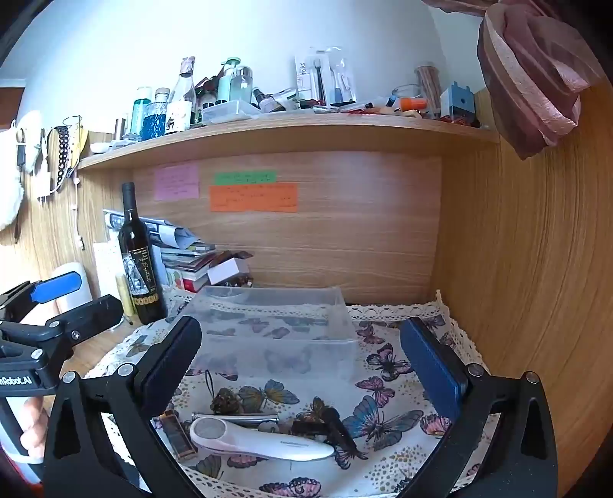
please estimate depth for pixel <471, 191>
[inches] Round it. 12 inches
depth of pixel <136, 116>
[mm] 367 millimetres
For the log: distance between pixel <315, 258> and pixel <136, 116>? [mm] 531 millimetres
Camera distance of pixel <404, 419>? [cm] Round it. 21 centimetres
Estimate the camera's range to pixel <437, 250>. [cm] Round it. 46 centimetres
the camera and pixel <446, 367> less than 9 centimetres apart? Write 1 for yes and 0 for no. 1
